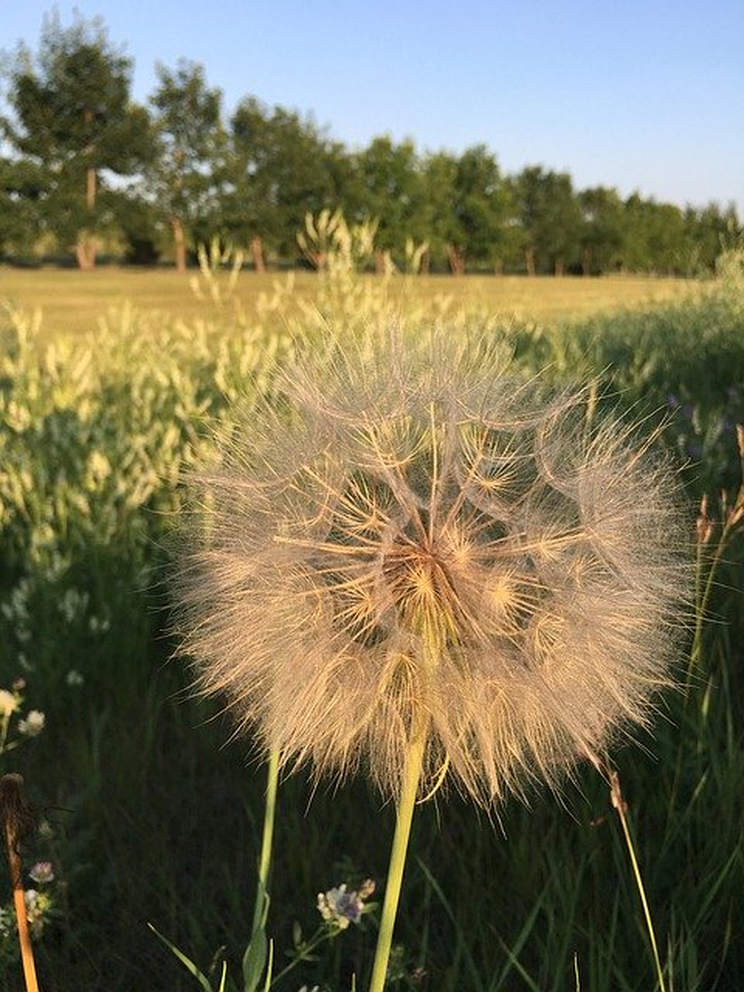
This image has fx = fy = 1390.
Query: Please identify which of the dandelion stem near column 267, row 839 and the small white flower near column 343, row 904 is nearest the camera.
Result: The dandelion stem
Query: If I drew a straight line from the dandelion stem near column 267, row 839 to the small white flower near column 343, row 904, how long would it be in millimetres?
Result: Approx. 77 mm
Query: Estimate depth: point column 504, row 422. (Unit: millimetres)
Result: Approx. 292 mm
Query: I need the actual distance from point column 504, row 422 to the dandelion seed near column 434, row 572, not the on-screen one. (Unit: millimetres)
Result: Approx. 43 mm
